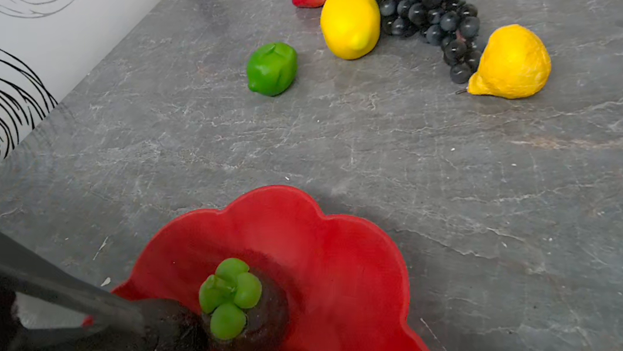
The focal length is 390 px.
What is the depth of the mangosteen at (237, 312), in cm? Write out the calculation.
Physical span ≈ 6.3 cm
Edge pixels: (200, 289), (282, 341)
Span in pixels = √((282 - 200)² + (341 - 289)²) = 97 px
Depth = focal length · physical span / span in pixels = 390 · 6.3 / 97 = 25.3 cm
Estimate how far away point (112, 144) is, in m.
0.528
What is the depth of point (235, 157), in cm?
42.7
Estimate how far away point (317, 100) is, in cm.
43.6
